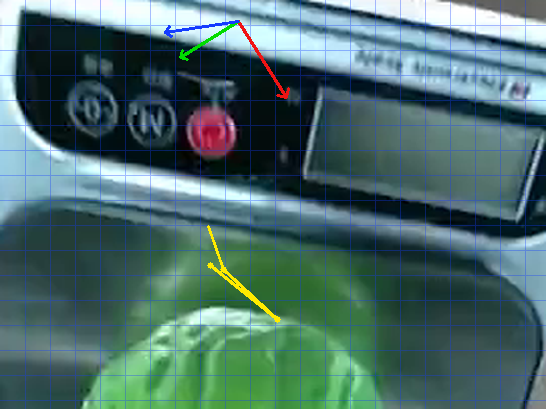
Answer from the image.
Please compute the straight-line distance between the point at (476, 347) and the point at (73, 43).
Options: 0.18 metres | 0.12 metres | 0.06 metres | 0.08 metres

0.12 metres

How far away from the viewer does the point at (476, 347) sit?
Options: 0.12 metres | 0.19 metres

0.19 metres

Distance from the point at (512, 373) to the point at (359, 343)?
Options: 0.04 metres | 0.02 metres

0.04 metres

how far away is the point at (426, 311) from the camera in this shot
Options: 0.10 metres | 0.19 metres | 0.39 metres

0.19 metres

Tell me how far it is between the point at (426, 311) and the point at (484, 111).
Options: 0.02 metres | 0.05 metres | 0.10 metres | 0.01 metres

0.05 metres

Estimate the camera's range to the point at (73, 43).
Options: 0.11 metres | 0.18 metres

0.18 metres

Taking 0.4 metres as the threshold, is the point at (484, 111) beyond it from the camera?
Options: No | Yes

No

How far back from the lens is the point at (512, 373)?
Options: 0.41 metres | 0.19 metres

0.19 metres

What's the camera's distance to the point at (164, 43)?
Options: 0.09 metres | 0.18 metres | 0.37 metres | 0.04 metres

0.18 metres

